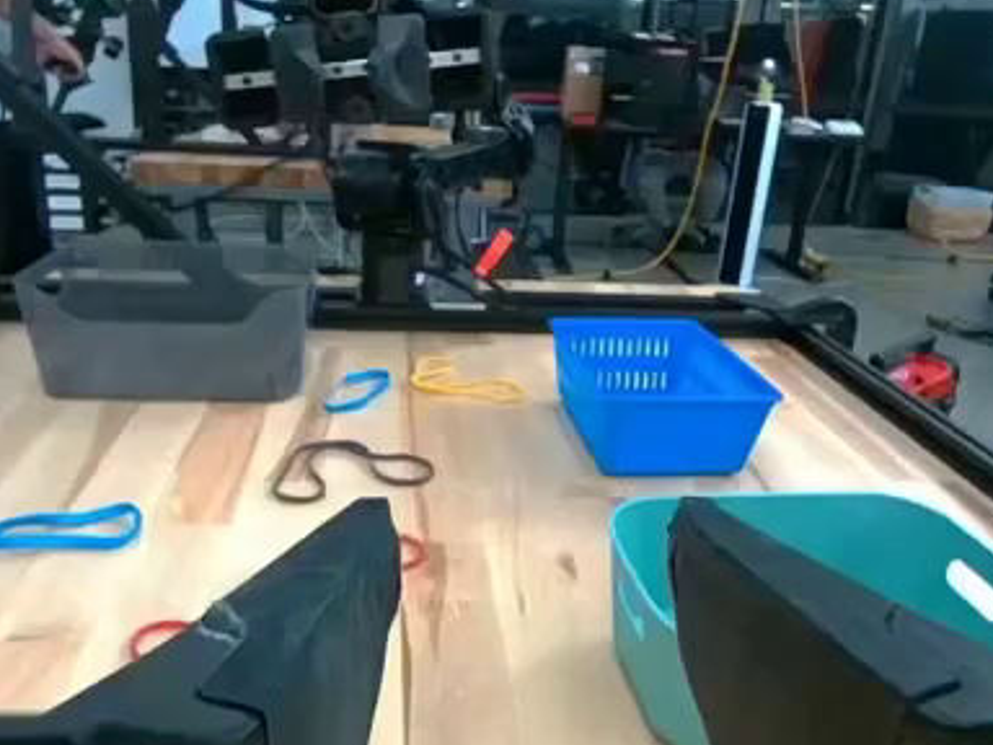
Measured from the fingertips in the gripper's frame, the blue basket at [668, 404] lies 10.4 cm right, 11.5 cm down and 35.2 cm forward.
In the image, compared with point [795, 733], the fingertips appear higher.
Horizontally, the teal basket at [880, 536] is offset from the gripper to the right.
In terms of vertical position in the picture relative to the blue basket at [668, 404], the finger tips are further down.
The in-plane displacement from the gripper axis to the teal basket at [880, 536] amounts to 17.5 cm right and 13.4 cm down.
